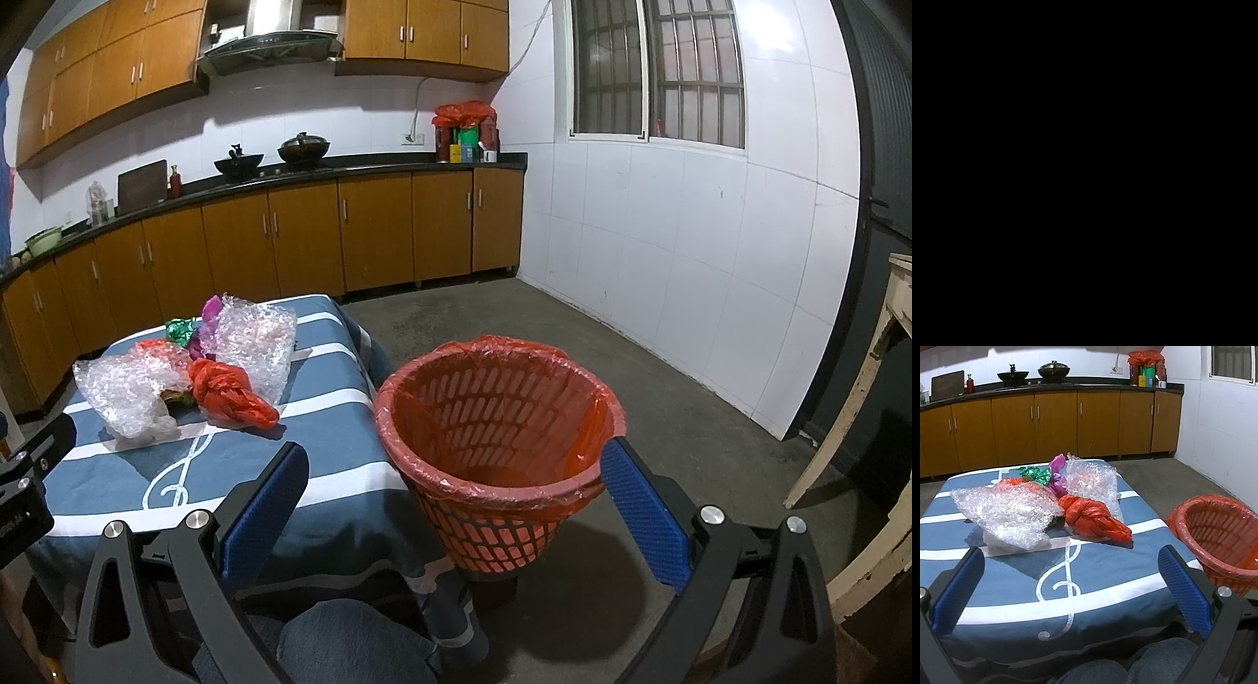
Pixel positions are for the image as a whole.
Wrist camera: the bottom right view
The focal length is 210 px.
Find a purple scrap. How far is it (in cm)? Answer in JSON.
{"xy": [1057, 465], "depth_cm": 47.3}
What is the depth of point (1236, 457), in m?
1.35
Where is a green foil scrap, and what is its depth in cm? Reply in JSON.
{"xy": [1036, 474], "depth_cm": 45.0}
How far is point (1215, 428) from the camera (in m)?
1.54
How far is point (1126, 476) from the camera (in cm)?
179.9
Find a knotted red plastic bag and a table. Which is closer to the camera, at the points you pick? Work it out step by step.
Knotted red plastic bag: pixel (1094, 520), depth ≈ 35.3 cm
Table: pixel (1012, 589), depth ≈ 27.3 cm
Compare the depths: 27.3 < 35.3
Closer to the camera: table
